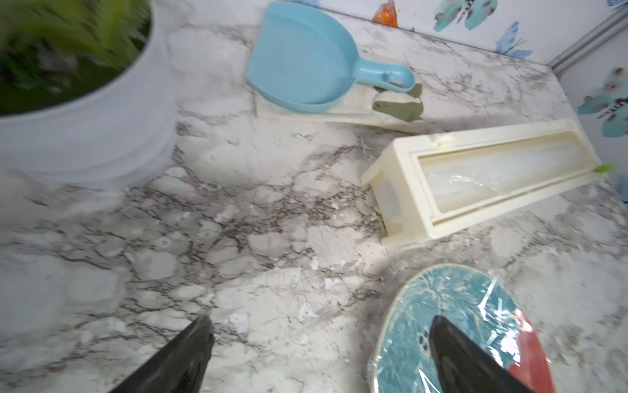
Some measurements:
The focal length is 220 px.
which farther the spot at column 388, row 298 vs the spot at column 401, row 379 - The spot at column 388, row 298.
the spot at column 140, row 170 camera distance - 0.171 m.
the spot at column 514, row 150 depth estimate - 0.267 m.
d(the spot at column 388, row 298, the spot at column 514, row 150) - 0.227 m.
